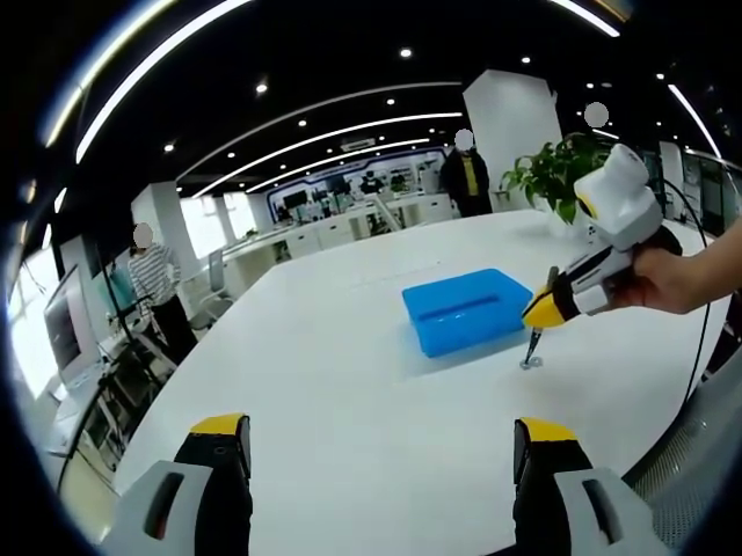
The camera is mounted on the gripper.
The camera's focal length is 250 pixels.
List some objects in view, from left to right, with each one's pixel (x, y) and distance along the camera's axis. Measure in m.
1. office chair: [211, 307]; 1.797 m
2. computer monitor: [292, 200]; 4.857 m
3. computer monitor: [336, 184]; 4.796 m
4. white desk: [363, 443]; 0.217 m
5. green potted plant: [398, 182]; 4.668 m
6. blue plastic box: [448, 316]; 0.385 m
7. green potted plant: [551, 175]; 0.515 m

